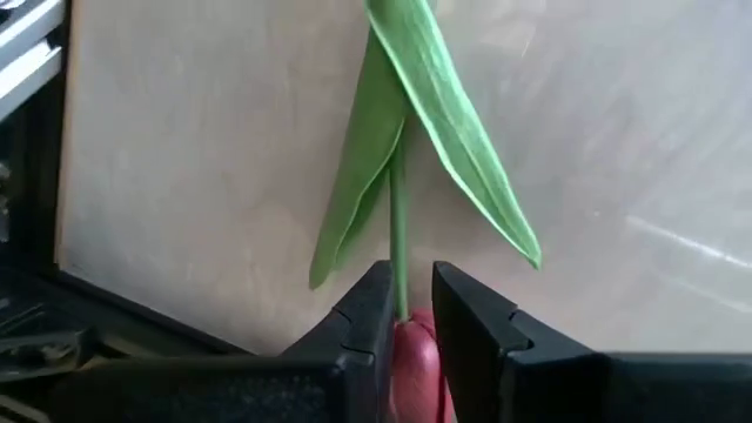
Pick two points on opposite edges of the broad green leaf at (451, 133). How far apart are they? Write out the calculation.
True size ≈ 1.4 cm
Edges: (434, 143), (480, 119)
Apparent size = √((480 − 434)² + (143 − 119)²) = 52 px
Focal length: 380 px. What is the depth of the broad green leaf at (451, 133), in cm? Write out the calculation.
Depth = focal length × true size ÷ apparent size = 380 × 1.4 ÷ 52 = 10.2 cm
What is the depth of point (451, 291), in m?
0.084
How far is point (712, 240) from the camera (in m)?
0.115
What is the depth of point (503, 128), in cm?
11.5
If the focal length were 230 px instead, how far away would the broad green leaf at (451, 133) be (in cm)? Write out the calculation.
Depth = focal length × true size ÷ apparent size = 230 × 1.4 ÷ 52 = 6.2 cm
